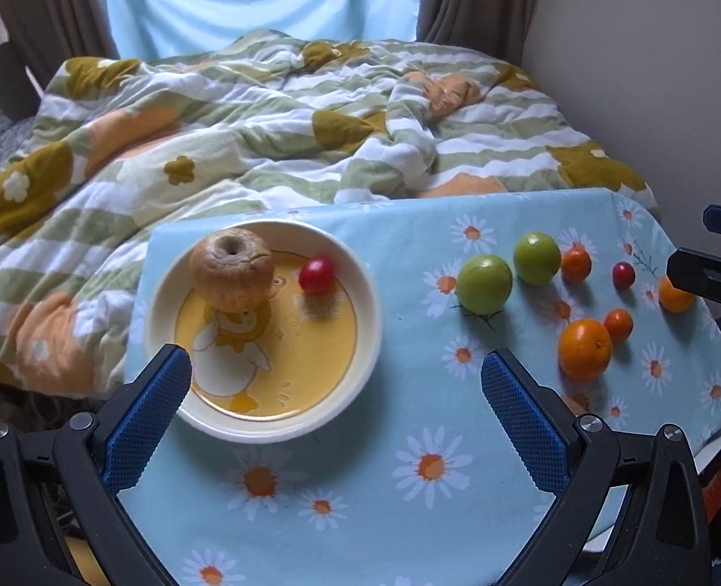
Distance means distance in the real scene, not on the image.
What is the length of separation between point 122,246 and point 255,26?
110.7cm

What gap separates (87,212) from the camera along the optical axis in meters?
0.517

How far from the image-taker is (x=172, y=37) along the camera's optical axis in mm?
975

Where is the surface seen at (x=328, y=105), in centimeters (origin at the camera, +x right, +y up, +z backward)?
(-7.8, 47.6, -78.6)

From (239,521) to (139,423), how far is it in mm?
205

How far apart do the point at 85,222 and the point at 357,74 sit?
0.810 m

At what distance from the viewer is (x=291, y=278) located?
0.315m

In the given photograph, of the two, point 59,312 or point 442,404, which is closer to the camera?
point 442,404

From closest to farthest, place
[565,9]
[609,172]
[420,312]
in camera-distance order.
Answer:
[420,312] < [609,172] < [565,9]

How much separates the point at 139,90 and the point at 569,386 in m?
0.992

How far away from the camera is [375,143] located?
585 millimetres

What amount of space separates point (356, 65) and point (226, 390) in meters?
0.983

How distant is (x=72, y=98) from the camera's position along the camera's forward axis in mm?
594

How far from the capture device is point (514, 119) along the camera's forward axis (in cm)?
79.1

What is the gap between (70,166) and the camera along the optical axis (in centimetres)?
53.2

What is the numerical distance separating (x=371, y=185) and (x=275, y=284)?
0.291 m

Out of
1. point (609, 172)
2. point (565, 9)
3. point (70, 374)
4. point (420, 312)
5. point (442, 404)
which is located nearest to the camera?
point (442, 404)

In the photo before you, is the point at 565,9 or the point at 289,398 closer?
the point at 289,398

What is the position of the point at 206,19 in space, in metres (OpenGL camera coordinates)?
(-0.610, 1.078, -0.959)

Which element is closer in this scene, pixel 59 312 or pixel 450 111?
pixel 59 312

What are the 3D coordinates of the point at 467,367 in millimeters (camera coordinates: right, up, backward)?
(94, -66, -289)

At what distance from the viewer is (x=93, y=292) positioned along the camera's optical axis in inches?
19.32

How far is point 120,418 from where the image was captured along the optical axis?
0.068 metres
